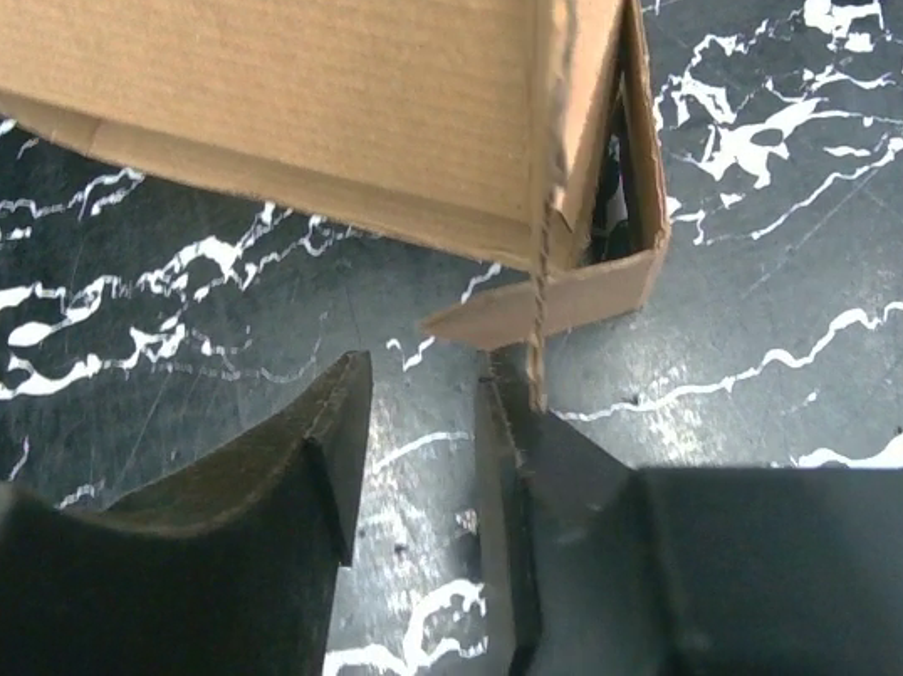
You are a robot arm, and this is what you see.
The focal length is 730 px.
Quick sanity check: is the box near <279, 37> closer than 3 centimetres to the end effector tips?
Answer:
Nope
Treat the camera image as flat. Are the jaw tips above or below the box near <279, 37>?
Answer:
Below
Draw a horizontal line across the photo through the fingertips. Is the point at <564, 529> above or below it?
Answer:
Below
